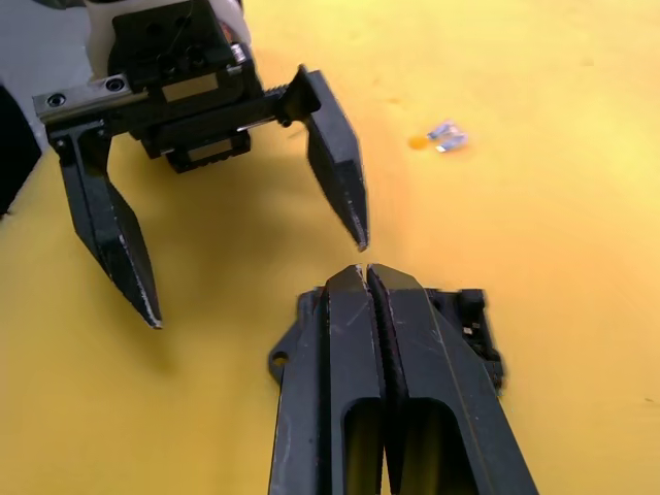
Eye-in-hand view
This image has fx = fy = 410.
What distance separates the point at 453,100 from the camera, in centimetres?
24.1
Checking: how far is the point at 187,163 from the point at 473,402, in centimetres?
16.0
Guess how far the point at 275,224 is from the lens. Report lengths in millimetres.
174
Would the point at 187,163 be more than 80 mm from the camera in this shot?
yes
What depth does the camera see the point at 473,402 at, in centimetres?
6.0
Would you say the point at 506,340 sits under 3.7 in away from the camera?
no
